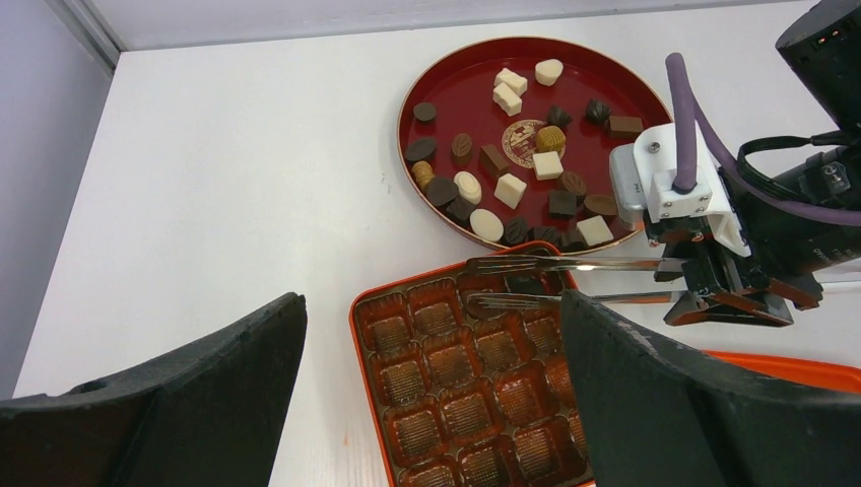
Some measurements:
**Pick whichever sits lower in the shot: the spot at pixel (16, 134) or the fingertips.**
The fingertips are lower in the shot.

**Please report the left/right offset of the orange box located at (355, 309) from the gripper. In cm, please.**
The lateral shift required before the jaws line up with the orange box located at (355, 309) is 6.3 cm left.

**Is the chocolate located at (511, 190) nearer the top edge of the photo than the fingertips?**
Yes.

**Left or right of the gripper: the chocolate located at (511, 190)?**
To reach the chocolate located at (511, 190), the hand has to go right.

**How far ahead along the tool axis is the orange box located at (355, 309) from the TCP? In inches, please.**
Along the tool axis, the orange box located at (355, 309) sits beyond the tool tip by 4.1 in.

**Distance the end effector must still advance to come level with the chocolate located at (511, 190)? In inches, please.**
Counting only the direction the gripper points, the chocolate located at (511, 190) is ahead of the jaw tips by 9.4 in.

